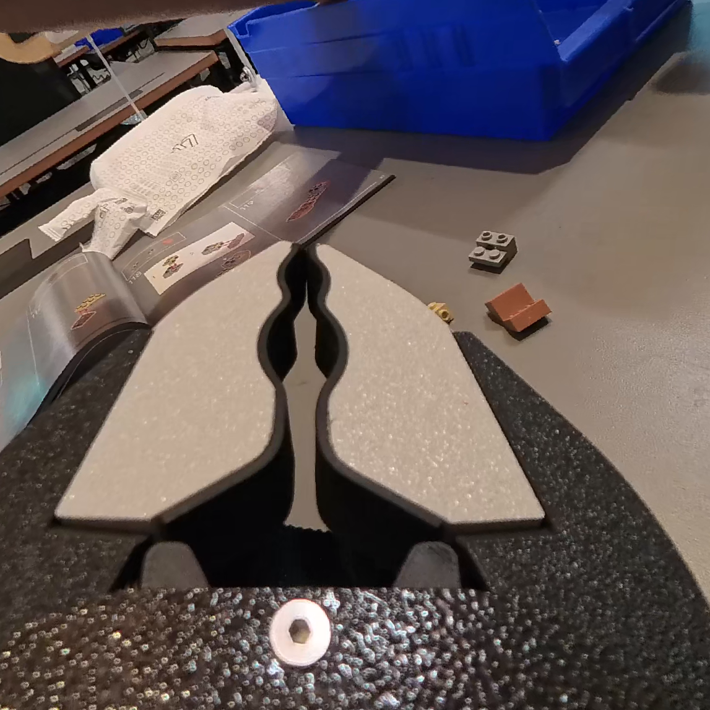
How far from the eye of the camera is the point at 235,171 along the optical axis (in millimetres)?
435

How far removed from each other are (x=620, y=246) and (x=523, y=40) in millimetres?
117

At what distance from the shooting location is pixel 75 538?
61mm

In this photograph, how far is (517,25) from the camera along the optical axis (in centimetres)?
23.6

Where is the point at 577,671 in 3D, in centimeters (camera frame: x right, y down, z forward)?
(2.0, 2.8, 5.3)

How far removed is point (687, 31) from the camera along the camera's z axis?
1.041ft

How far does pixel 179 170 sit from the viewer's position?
432 millimetres

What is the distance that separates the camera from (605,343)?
19.7 centimetres

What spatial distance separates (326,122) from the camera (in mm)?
417

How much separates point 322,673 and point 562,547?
0.033 metres

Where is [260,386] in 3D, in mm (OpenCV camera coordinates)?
(-16, 4, 82)

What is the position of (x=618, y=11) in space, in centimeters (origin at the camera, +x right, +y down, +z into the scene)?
(13.9, -18.5, 25.7)

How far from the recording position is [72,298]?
297mm

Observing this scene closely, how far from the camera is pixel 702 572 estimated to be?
14.7cm
